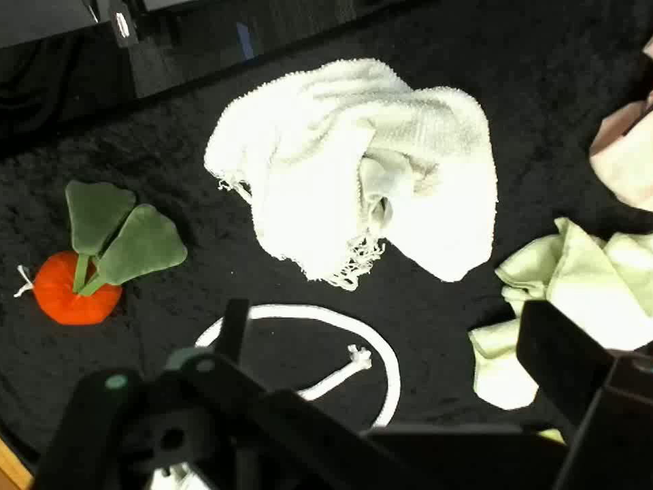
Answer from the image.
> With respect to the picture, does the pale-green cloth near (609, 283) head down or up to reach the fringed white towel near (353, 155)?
up
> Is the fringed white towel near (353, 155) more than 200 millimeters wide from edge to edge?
Yep
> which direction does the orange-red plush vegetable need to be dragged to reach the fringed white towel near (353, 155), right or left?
right
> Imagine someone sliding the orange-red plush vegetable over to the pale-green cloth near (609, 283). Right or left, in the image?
right
